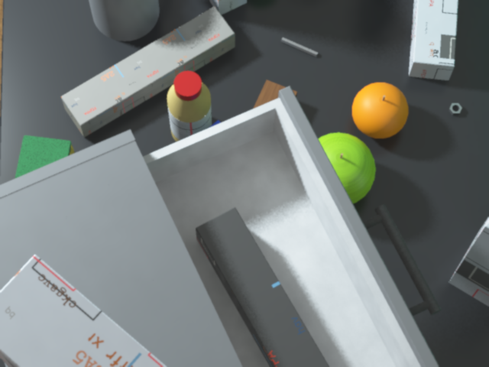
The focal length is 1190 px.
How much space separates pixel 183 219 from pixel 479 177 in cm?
40.2

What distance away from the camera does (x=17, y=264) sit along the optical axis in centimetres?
105.5

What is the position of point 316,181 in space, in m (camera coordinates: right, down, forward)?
(0.068, -0.002, 1.113)

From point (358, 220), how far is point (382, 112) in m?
0.288

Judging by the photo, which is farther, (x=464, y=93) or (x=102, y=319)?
(x=464, y=93)

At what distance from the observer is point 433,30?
140.1 centimetres

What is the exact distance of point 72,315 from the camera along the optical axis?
0.737m

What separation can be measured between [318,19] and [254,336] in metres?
0.491

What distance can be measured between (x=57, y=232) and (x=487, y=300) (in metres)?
0.510

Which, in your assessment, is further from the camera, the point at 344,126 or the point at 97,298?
the point at 344,126

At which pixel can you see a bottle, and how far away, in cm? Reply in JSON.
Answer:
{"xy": [189, 105], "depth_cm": 129.5}

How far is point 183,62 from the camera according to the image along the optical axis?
138.7 cm

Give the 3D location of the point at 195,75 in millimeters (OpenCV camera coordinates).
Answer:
(-53, -117, 1283)

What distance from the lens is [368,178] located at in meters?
1.317

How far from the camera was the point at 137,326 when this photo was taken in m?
1.036

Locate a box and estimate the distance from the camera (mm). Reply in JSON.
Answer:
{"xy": [148, 71], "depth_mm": 1383}

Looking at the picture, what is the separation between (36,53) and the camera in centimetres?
143.0

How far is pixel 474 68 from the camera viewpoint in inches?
56.25

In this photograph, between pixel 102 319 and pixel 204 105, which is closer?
pixel 102 319
